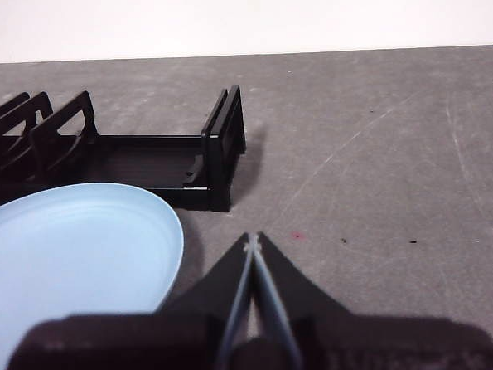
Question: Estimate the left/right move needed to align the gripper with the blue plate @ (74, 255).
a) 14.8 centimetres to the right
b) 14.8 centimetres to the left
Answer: b)

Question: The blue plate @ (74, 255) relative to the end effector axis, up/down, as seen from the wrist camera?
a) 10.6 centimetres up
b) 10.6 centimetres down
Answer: b)

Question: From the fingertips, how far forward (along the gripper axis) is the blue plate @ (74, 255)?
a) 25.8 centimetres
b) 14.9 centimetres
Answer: b)

